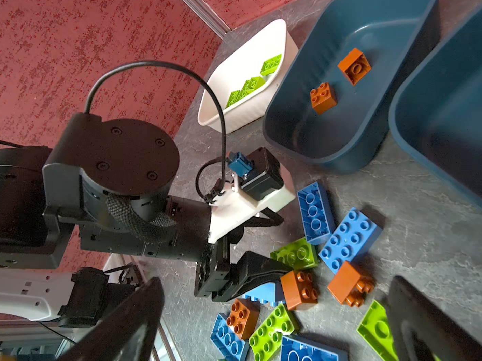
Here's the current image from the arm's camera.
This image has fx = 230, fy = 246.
How big is the blue brick located at column 313, row 196 along its longest side (cm)?
Answer: 7.0
The length of the blue lego located at column 356, row 234 is what (cm)?
Answer: 6.1
Which is closer to the camera if you compare the blue lego located at column 356, row 234 and the blue brick located at column 313, row 196?
Answer: blue lego
